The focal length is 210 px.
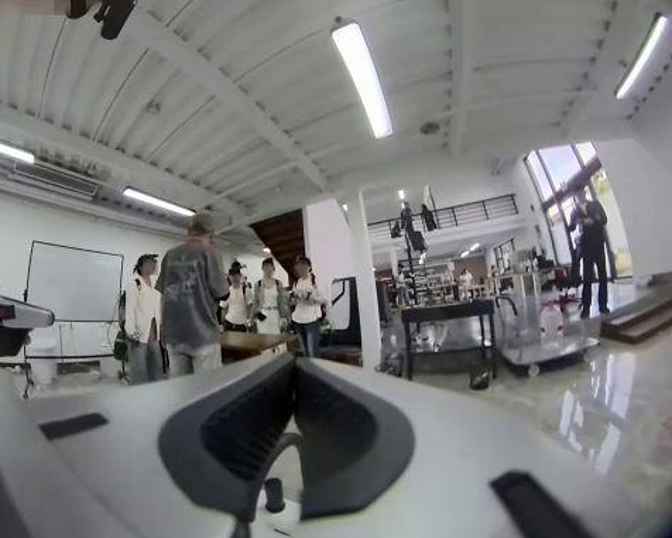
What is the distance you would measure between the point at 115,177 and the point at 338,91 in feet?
10.917

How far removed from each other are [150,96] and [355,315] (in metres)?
3.813

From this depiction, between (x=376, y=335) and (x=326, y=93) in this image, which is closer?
(x=326, y=93)

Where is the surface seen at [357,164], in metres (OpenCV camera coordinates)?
(0.375, -1.575, 3.034)

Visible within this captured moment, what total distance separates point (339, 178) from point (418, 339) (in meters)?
2.562

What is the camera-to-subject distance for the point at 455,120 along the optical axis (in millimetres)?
2032

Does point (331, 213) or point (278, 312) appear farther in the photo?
point (331, 213)

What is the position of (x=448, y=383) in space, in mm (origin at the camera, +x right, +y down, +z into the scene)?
(1303, 1294, 2236)

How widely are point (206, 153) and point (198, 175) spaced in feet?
1.967

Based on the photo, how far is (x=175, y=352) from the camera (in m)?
1.099

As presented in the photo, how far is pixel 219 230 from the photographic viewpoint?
3.975m

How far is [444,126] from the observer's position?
2297 mm

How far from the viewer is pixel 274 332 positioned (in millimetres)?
2693

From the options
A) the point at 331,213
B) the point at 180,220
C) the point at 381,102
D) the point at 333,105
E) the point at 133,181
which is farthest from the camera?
the point at 331,213

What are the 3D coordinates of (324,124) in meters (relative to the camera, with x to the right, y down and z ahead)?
(-0.081, -1.625, 2.097)

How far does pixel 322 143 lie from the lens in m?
2.416

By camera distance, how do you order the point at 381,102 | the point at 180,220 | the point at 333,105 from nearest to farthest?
the point at 381,102, the point at 333,105, the point at 180,220

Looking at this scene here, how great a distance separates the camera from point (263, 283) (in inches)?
110.67

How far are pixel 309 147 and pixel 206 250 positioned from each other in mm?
1969

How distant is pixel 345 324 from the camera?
345.2cm

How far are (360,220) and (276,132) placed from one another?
1.696 meters

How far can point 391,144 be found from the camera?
2.617 m

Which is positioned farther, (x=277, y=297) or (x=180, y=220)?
(x=180, y=220)
